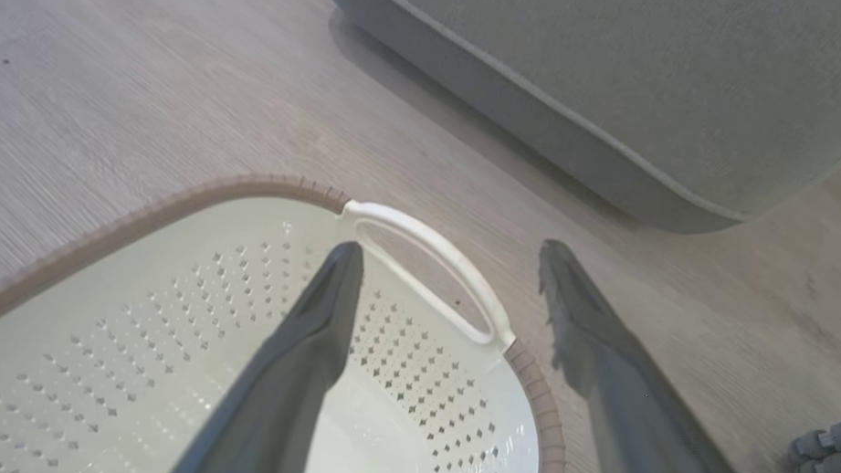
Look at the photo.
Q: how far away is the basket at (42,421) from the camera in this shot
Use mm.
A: 220 millimetres
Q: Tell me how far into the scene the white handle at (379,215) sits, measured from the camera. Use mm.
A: 244 millimetres
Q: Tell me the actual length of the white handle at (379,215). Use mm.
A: 112 millimetres
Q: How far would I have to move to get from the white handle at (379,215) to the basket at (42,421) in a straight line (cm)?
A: 20.2 centimetres
